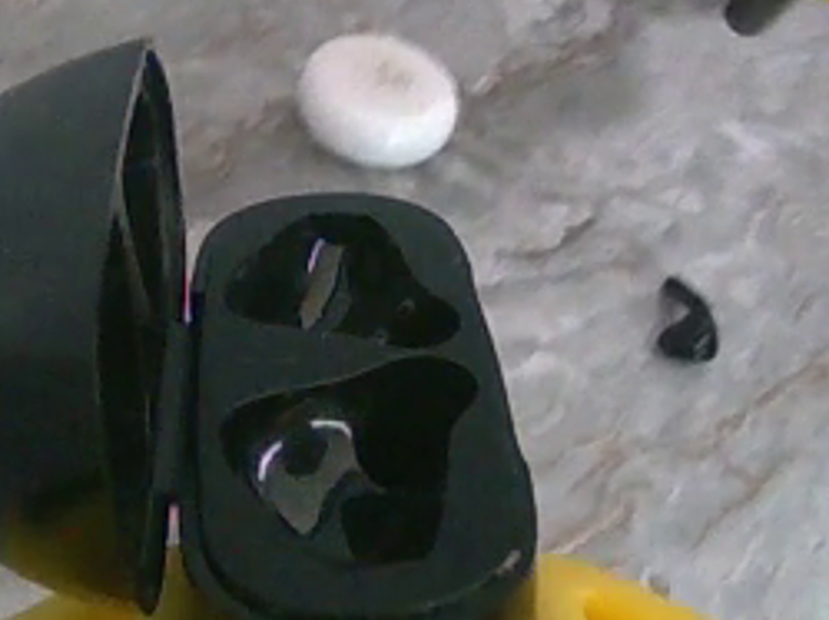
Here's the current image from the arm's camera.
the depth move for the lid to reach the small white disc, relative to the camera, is farther
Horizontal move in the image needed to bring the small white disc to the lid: left.
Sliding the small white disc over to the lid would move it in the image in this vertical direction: down.
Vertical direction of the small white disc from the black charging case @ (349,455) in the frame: up
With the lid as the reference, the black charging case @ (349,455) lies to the right in the picture.
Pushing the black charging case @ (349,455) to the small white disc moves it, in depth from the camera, farther
